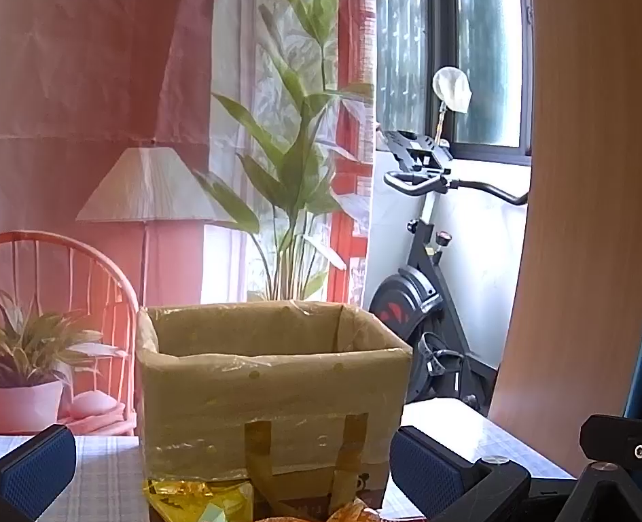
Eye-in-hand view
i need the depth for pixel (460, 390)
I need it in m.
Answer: 1.414 metres
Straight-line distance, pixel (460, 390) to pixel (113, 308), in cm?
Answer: 103.4 centimetres
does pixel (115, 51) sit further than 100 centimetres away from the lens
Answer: no
